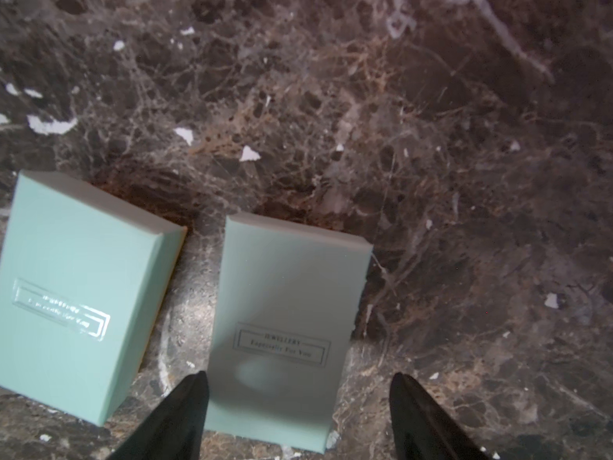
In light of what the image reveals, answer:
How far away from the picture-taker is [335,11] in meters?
0.107

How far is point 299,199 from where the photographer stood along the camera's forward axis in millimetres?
116

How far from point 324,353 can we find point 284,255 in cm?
3.7

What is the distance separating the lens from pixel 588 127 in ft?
0.376

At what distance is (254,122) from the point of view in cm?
11.2

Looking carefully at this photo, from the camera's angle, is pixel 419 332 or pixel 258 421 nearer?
pixel 258 421

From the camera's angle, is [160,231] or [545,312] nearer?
[160,231]

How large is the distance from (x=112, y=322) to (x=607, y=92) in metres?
0.211

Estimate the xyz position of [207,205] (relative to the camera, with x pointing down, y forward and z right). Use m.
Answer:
(-0.010, 0.116, -0.044)

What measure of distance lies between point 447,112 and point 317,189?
0.061m

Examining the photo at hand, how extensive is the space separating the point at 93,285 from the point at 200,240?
41 millimetres

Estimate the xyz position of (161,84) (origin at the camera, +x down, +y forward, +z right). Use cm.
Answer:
(-5.6, 10.9, -6.0)

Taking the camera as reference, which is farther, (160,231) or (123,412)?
(123,412)

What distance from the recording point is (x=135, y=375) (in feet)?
0.386

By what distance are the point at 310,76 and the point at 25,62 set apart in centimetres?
11.8

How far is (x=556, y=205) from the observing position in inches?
4.67

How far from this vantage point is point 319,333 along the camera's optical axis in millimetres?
95

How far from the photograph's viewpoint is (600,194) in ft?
0.388

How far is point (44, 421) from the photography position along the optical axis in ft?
0.423

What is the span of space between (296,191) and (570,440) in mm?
179

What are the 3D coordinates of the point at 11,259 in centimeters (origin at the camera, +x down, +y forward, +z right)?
(1.0, 8.9, -10.4)
